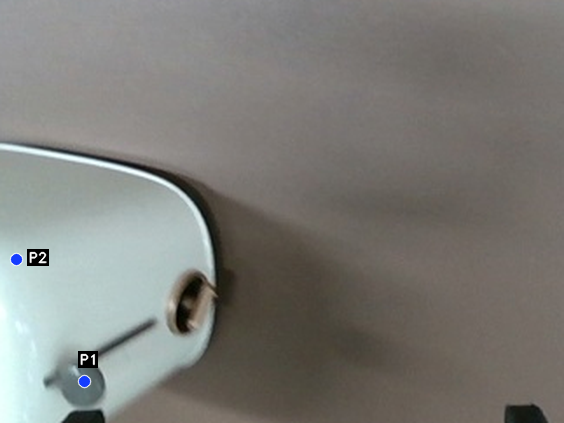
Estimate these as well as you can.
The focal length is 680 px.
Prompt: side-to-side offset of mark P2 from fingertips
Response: 15.0 cm left.

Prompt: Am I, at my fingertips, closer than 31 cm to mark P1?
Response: Yes.

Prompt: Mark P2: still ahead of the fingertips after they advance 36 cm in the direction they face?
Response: No.

